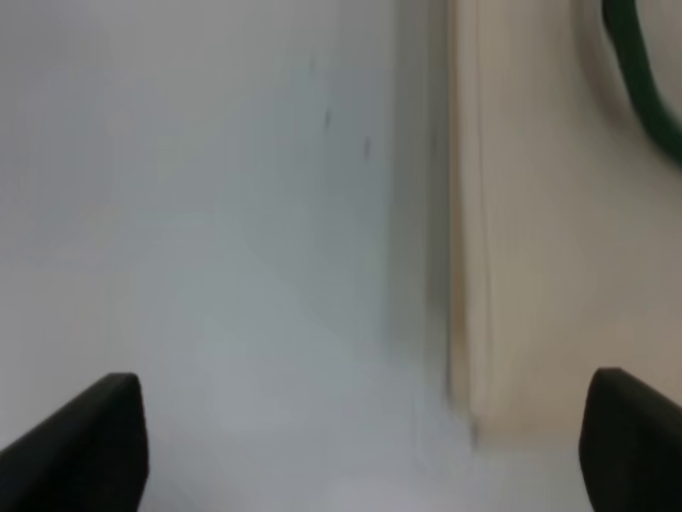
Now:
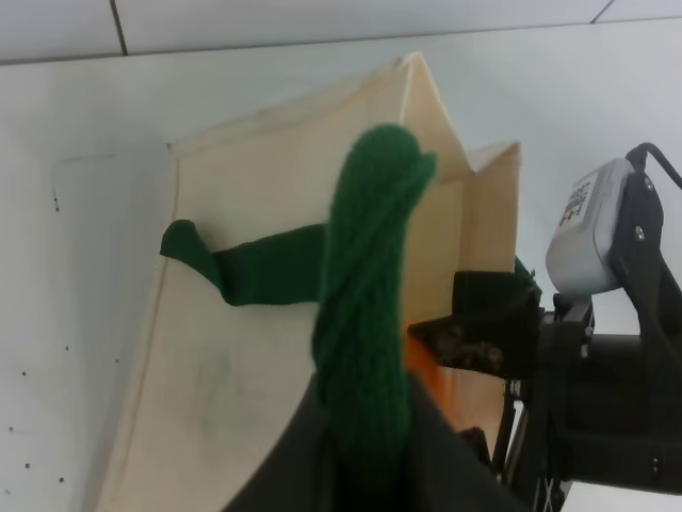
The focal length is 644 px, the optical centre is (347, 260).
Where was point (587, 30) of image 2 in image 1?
out of view
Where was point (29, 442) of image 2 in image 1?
[331, 74]
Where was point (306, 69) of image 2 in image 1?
out of view
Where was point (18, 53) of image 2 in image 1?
out of view
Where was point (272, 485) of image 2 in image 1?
on the gripper
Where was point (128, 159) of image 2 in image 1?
out of view
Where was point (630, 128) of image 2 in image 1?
out of view
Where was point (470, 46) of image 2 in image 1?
out of view
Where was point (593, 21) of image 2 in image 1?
out of view
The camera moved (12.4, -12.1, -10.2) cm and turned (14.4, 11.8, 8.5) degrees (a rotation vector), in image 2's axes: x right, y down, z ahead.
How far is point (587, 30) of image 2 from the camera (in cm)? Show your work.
In image 1: out of view, so can't triangulate
Depth ≈ 57.0 cm
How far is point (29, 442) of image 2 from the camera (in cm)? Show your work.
In image 1: (331, 74)
Lens distortion: small
Corrected for the turn = (331, 74) rotated by (-14.4, -11.8, -8.5) degrees = (183, 252)
Shift in y = 252 - 442 = -190 px
Pixels from centre = 252 - 260 = -8 px
Depth = (focal length * move down - pixels from centre * move ahead) / shift = (644 * (-12.1) - (-8) * (-10.2)) / (-190) = (-7792.4 - 81.6) / (-190) = -7874 / (-190) = 41.4 cm
